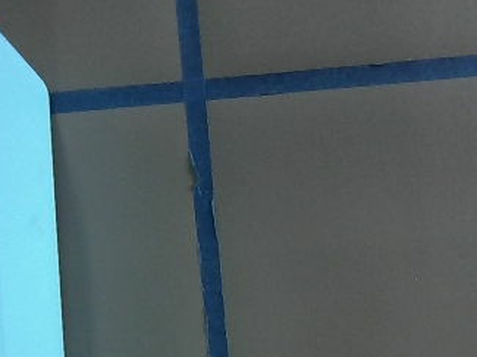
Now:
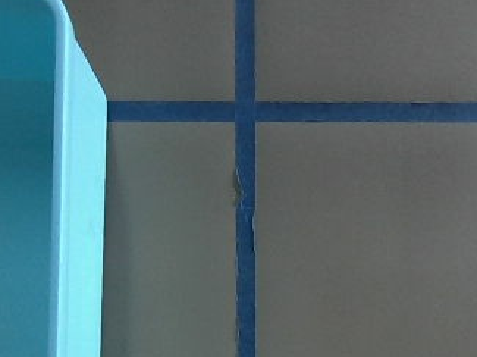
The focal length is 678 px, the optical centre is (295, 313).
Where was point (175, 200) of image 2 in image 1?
[129, 190]
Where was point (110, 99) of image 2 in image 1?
[52, 90]
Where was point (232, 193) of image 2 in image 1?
[188, 177]
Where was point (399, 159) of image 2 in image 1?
[362, 126]
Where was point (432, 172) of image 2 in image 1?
[398, 137]
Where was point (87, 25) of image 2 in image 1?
[19, 15]
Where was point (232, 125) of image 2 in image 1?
[182, 106]
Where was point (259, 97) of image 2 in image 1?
[207, 74]
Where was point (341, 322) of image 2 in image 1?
[315, 305]
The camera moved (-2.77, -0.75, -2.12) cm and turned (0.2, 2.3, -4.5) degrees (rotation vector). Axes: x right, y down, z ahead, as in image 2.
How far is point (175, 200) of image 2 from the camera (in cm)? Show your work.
In image 1: (129, 190)
Lens distortion: small
Corrected for the turn = (129, 190) rotated by (-0.2, -2.3, 4.5) degrees = (110, 177)
Disparity in x = 110 - 175 = -65 px
Pixels from centre = 110 - 295 = -185 px
Depth = (focal length * move right - pixels from centre * move ahead) / disparity = (678 * (-2.77) - (-185) * (-2.12)) / (-65) = (-1878.06 - 392.2) / (-65) = -2270.26 / (-65) = 34.9 cm
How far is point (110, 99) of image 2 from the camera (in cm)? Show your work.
In image 1: (52, 90)
Lens distortion: small
Corrected for the turn = (52, 90) rotated by (-0.2, -2.3, 4.5) degrees = (40, 70)
Disparity in x = 40 - 110 = -70 px
Pixels from centre = 40 - 295 = -255 px
Depth = (focal length * move right - pixels from centre * move ahead) / disparity = (678 * (-2.77) - (-255) * (-2.12)) / (-70) = (-1878.06 - 540.6) / (-70) = -2418.66 / (-70) = 34.6 cm
